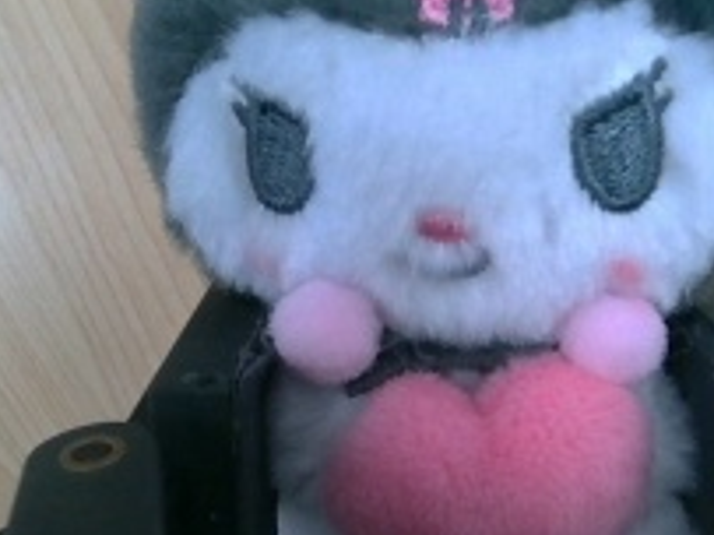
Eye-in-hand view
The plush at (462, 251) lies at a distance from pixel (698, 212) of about 2.3 cm.
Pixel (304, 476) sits 8.1 cm from the camera.
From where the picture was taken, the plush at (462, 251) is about 7.2 cm away.
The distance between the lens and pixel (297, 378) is 8.1 cm.
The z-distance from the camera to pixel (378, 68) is 6.9 cm.
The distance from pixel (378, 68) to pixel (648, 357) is 3.9 cm.
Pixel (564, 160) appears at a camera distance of 6.9 cm.
